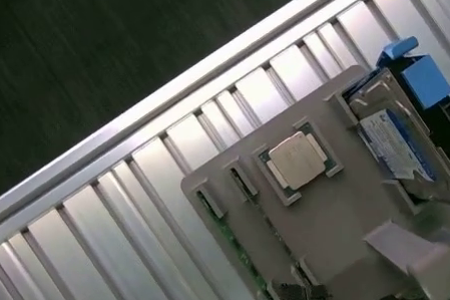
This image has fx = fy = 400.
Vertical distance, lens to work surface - 38.2 centimeters
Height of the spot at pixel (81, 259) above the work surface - 0.0 centimeters
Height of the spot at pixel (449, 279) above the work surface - 14.5 centimeters
